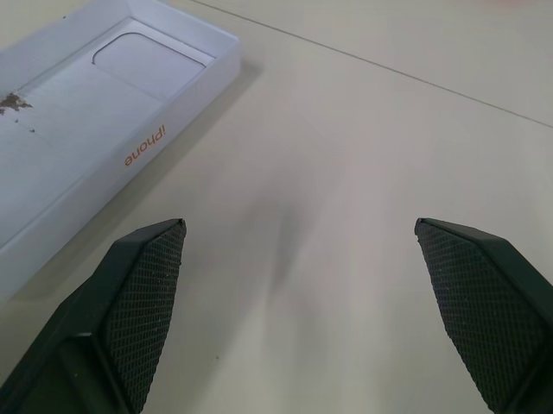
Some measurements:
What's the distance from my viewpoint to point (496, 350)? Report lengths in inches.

2.6 in from the camera.

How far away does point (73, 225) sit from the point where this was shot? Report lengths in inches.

I'd say 6.2 in.

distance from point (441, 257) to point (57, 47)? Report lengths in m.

approx 0.250 m

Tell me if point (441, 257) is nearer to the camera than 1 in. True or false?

false

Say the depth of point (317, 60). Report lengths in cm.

25.0 cm.

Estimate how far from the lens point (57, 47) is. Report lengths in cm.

21.6 cm or so.

